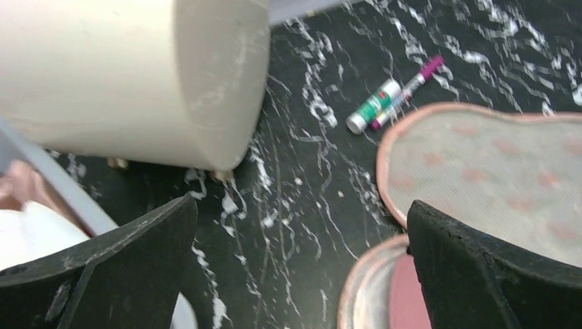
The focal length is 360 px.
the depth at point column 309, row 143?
The depth is 41.9cm.
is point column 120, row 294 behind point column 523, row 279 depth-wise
Yes
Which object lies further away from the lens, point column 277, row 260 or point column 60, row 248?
Point column 277, row 260 is the more distant one.
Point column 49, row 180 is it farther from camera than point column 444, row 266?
Yes
